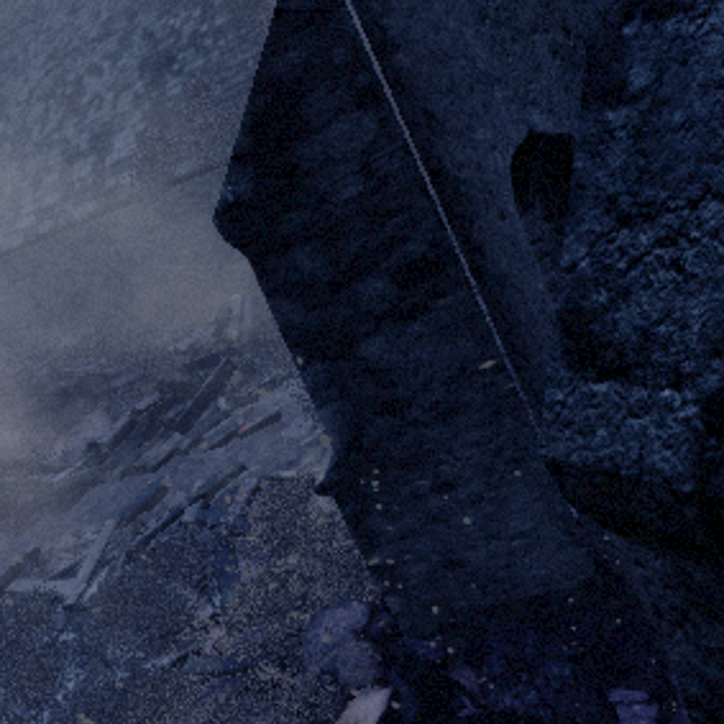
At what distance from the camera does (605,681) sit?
18.1 feet

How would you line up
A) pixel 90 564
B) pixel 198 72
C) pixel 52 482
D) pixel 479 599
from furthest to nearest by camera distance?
pixel 198 72
pixel 52 482
pixel 90 564
pixel 479 599

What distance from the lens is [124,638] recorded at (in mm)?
8253

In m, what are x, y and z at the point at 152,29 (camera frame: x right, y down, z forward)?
(-4.58, -7.24, 16.76)

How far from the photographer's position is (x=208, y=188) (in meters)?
15.4

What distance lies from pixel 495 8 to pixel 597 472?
2.10 meters

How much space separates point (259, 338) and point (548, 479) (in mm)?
8787

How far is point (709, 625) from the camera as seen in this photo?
1.64 meters

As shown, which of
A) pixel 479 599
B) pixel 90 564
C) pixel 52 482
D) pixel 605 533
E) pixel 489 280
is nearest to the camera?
pixel 489 280

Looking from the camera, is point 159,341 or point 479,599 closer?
point 479,599

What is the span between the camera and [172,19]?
1645cm

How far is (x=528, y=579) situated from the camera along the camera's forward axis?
566cm

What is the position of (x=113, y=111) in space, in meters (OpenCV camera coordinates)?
(-5.44, -5.49, 16.85)

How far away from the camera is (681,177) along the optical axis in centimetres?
141

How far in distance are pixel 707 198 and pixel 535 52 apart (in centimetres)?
172

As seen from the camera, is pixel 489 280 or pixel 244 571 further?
pixel 244 571

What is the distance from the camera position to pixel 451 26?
11.0ft

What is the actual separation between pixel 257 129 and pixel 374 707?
3.91 metres

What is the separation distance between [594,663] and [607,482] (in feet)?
14.8

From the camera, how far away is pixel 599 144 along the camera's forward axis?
155 cm

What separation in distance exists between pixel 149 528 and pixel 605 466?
29.9 ft

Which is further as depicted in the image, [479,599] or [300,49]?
[479,599]

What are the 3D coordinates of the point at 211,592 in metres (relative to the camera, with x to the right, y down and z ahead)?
(-1.57, 2.30, 8.31)
